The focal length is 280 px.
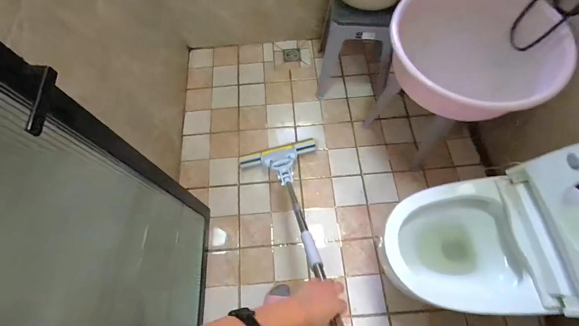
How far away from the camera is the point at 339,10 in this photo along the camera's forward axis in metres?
1.270

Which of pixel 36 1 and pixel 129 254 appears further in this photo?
pixel 129 254

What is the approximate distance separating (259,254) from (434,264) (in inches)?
27.61

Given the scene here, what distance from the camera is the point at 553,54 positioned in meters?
0.853

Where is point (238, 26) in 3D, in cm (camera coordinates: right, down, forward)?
(-27.9, -74.2, 153.2)

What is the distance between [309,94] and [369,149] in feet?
1.551

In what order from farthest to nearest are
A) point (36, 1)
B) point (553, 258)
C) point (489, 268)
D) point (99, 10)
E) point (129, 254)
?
point (129, 254)
point (489, 268)
point (99, 10)
point (553, 258)
point (36, 1)

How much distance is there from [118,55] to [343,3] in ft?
3.066

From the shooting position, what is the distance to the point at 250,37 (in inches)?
63.81

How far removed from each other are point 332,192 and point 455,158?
23.08 inches

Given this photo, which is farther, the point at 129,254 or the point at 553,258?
the point at 129,254

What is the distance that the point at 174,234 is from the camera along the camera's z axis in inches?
46.25

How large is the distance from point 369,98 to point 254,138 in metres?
0.624

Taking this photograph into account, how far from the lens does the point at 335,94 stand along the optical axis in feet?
4.913

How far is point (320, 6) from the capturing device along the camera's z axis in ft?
5.174

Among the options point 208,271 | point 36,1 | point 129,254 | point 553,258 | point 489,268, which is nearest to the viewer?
point 36,1

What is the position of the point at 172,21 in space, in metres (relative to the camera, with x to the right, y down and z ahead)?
(-0.516, -0.621, 1.240)

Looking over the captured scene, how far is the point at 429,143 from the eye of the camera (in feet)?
4.273

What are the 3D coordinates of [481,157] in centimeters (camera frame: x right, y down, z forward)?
(86.2, -2.3, 126.9)

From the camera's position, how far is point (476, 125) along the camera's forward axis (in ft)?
4.097

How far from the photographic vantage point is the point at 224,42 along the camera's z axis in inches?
61.86

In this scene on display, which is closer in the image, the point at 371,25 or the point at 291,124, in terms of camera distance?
the point at 371,25

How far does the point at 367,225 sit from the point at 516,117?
0.744 meters
